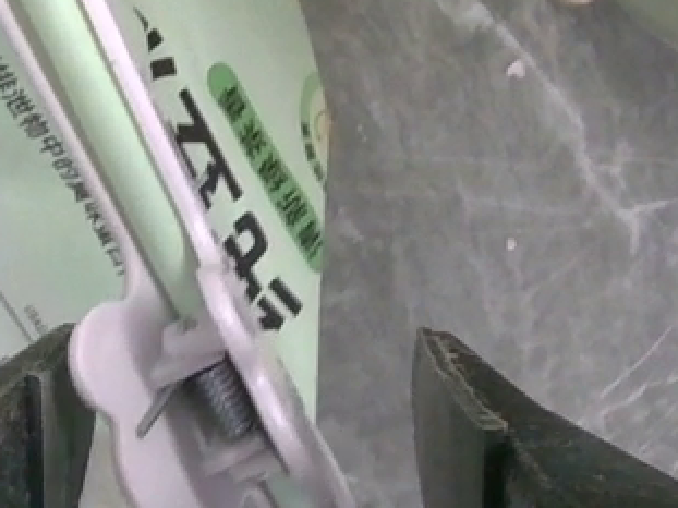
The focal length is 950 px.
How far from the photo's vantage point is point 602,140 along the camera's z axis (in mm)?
444

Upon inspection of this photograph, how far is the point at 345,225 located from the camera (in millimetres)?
379

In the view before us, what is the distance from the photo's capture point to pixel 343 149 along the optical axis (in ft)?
1.222

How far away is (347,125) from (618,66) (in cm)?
14.7

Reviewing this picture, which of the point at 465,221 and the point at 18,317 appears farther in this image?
the point at 465,221

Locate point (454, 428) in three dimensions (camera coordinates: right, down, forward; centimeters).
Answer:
(1.3, 1.9, 10.7)

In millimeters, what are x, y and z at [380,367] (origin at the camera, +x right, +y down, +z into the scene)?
(17, 47, 401)

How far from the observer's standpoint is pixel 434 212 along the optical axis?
401 mm

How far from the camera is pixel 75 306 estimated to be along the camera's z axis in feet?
0.615

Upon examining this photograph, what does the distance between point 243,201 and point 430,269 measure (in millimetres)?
205

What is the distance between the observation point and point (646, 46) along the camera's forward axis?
44.8 centimetres

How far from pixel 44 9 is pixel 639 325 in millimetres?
411

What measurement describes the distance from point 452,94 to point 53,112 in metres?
0.285

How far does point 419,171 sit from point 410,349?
0.076 m

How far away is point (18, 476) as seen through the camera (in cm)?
10.7

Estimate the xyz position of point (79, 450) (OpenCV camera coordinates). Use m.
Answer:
(-0.039, 0.029, 0.140)

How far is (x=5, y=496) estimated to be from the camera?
0.339 ft

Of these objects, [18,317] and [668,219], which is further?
[668,219]

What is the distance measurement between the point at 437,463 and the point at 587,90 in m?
0.345

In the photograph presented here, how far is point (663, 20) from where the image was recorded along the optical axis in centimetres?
34.1

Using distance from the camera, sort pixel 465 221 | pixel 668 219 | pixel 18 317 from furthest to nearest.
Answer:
1. pixel 668 219
2. pixel 465 221
3. pixel 18 317

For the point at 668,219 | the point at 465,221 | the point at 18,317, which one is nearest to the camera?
the point at 18,317
